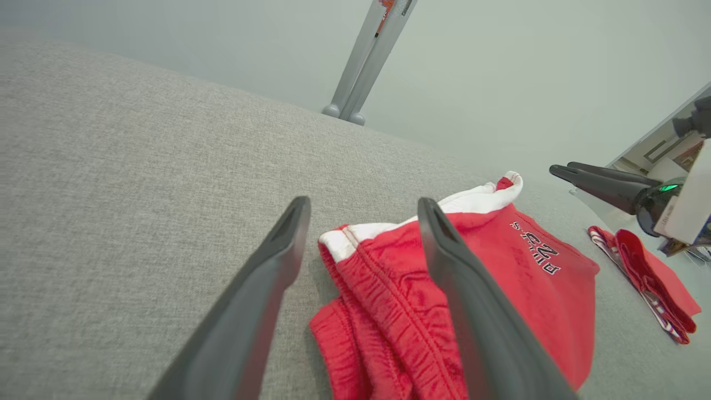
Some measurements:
the spot at (496, 141) depth (from camera) ... 31.0 inches.
camera-nearest of the spot at (611, 301) and the spot at (379, 74) ... The spot at (611, 301).
the spot at (466, 147) depth ... 31.1 inches.
